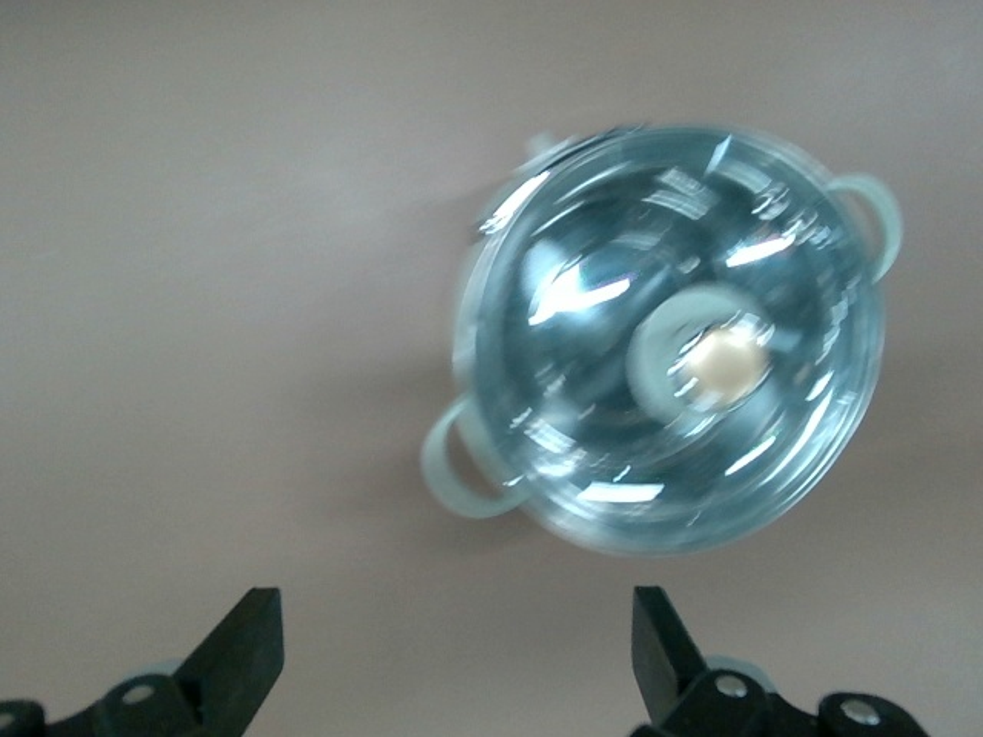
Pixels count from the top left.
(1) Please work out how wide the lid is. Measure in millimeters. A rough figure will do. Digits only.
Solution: 243
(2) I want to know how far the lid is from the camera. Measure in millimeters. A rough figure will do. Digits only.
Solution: 334
